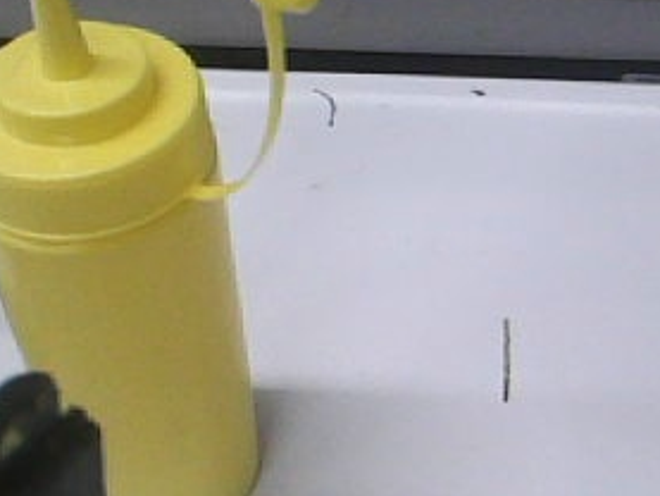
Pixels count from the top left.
<question>I wonder if the bottle at (x=120, y=275) is further away from the camera than the spot at pixel (x=284, y=308).</question>
<answer>no</answer>
<question>Could you check if the spot at pixel (x=520, y=15) is closer to the camera than 100 cm?</question>
<answer>yes</answer>
<question>Tell me the distance from the camera to the spot at pixel (x=372, y=96). Answer in cm.</question>
<answer>54.3 cm</answer>
